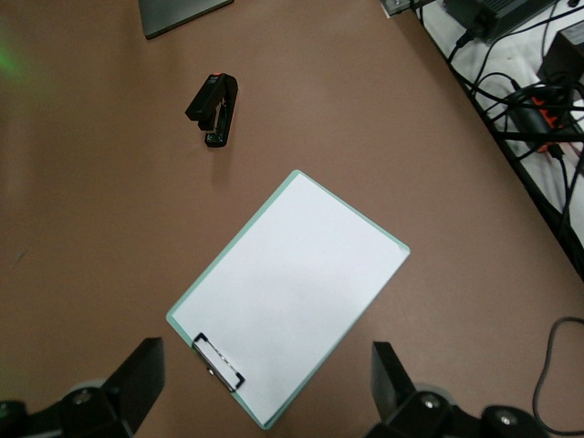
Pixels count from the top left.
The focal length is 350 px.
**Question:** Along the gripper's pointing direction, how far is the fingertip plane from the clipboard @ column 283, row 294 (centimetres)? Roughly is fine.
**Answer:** 34 centimetres

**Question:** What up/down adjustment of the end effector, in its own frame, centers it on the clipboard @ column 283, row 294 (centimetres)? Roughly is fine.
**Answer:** 9 centimetres down

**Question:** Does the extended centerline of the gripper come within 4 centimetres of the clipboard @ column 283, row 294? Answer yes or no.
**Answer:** No

